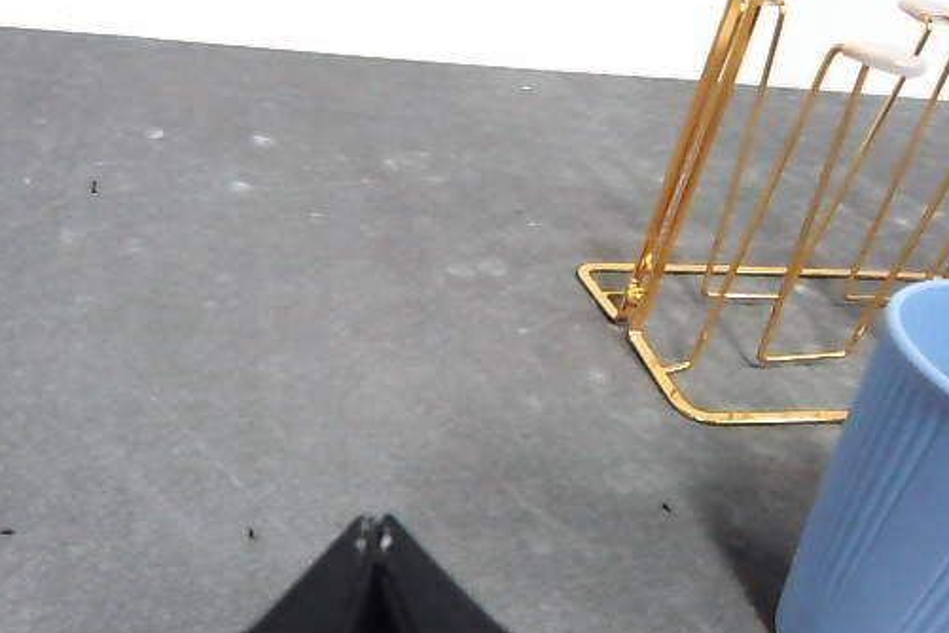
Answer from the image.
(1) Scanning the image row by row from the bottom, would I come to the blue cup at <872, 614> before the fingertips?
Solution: yes
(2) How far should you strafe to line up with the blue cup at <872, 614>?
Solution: right 13.0 centimeters
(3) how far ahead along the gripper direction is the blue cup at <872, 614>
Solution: around 7.5 centimeters
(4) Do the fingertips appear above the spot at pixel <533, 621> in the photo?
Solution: yes
